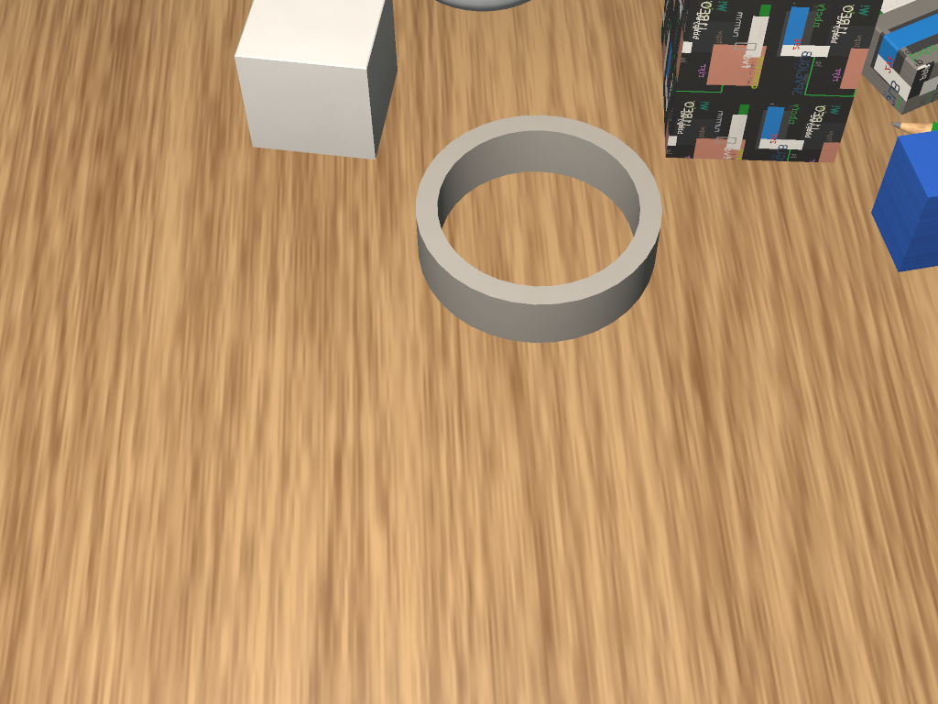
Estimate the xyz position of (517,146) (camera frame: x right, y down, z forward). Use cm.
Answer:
(1.9, -8.1, 55.0)

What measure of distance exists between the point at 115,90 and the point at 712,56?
0.251 metres

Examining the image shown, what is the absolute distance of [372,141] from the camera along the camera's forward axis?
559mm

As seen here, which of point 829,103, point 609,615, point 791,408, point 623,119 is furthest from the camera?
point 623,119

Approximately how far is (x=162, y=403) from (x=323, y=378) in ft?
0.192

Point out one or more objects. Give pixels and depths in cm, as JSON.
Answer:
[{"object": "cube", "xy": [318, 74], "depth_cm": 53.2}]

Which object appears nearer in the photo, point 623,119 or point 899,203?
point 899,203

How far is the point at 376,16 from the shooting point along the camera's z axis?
1.778 feet

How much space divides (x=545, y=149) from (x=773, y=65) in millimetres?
93

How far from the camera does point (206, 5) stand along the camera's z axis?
62.1 cm

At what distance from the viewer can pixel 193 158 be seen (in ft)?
1.870

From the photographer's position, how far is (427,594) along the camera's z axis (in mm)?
461

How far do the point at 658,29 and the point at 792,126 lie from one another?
0.302 ft

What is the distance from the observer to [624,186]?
1.771 ft

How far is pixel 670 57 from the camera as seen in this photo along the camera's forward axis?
0.559 m

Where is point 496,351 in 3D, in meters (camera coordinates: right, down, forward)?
(0.010, 0.000, 0.515)

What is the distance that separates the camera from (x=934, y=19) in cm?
57.2
